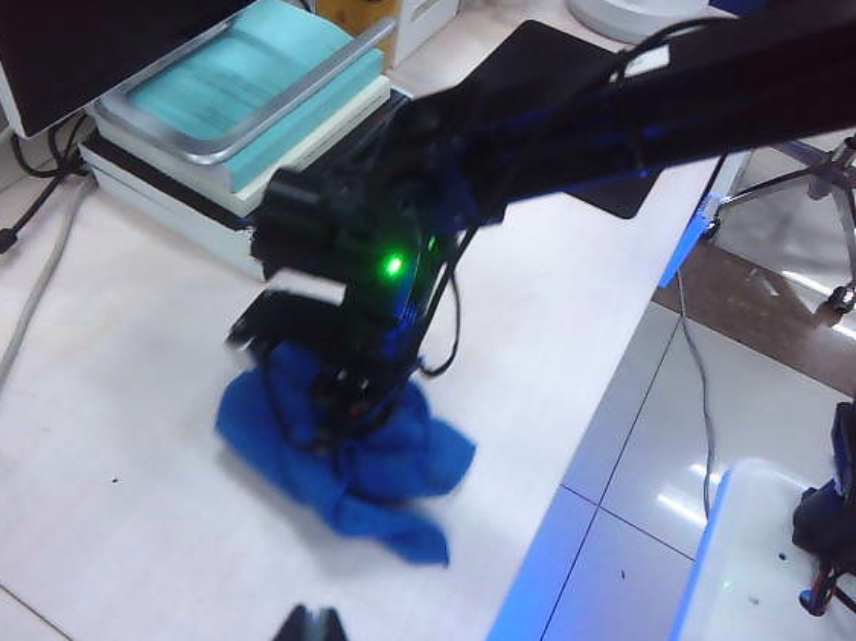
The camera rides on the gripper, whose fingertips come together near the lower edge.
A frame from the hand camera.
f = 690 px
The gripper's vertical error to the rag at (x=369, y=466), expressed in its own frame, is 24.8 centimetres down.
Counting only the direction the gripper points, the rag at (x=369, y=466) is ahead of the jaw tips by 33.4 centimetres.
